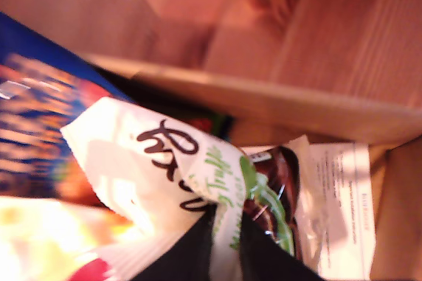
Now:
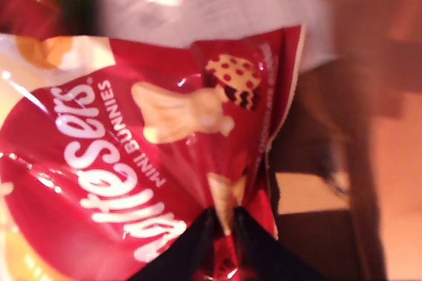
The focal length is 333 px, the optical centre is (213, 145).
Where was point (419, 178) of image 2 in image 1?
out of view
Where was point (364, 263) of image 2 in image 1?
out of view
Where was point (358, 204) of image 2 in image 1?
out of view
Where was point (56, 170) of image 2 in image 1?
out of view
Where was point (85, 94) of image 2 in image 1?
hidden
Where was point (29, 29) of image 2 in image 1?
hidden
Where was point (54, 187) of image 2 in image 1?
out of view
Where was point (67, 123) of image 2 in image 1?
hidden
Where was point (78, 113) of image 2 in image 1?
hidden
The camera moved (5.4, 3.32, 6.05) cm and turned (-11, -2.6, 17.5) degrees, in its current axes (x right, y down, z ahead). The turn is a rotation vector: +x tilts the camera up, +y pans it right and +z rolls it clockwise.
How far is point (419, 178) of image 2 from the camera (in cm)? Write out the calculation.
Match in image 1: out of view, so can't triangulate
Depth by eye ≈ 13.5 cm
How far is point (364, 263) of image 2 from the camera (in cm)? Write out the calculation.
Match in image 1: out of view, so can't triangulate
Depth by eye ≈ 14.2 cm
